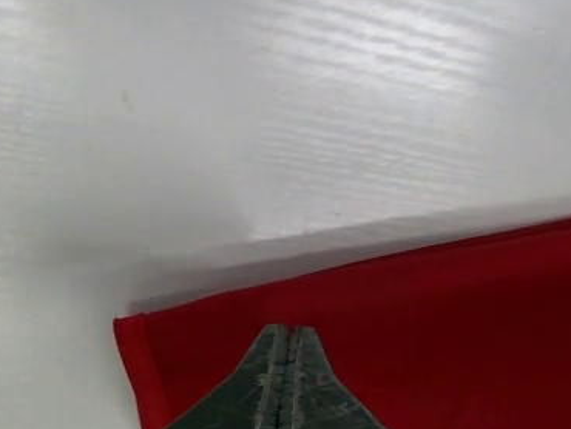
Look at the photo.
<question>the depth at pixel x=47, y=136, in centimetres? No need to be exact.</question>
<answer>Looks like 16cm.</answer>
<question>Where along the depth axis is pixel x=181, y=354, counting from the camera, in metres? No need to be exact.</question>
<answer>Looks like 0.18m.</answer>
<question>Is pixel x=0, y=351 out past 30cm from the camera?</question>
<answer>No</answer>
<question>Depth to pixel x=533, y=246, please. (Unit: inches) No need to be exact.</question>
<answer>I'd estimate 8in.</answer>
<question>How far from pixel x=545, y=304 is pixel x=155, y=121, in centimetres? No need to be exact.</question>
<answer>I'd say 14cm.</answer>
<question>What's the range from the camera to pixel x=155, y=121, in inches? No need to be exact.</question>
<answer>6in from the camera.</answer>
